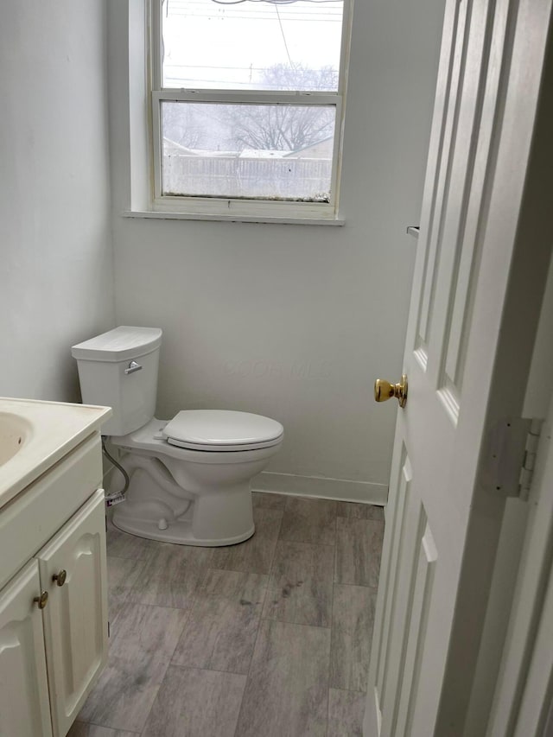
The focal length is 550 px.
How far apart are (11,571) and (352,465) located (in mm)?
1771

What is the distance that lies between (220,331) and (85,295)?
1.93ft

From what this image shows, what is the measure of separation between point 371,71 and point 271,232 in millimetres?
716

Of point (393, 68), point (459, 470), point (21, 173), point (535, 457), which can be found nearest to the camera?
point (535, 457)

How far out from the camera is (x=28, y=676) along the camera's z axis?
3.38 ft

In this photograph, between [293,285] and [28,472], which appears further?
[293,285]

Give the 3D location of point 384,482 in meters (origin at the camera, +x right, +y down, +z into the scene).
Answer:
(0.49, 0.52, 2.53)

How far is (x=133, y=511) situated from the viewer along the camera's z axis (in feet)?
7.43

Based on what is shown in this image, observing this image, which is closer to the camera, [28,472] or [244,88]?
[28,472]

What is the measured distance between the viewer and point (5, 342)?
168cm

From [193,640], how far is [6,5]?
193cm

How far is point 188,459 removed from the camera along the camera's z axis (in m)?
2.05

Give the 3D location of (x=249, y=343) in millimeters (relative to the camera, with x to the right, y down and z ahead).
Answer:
(-121, -111, 2445)

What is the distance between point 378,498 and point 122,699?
1.41 metres

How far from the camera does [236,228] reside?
7.64 feet

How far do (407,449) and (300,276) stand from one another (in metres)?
1.41

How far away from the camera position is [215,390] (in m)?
2.52

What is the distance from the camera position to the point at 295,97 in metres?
2.30

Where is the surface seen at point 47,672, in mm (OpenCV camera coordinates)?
(-460, 610, 1107)

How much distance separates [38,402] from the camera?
4.34ft

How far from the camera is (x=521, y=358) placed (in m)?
0.50

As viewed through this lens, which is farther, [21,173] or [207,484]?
[207,484]

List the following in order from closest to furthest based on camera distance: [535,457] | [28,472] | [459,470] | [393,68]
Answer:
[535,457] < [459,470] < [28,472] < [393,68]
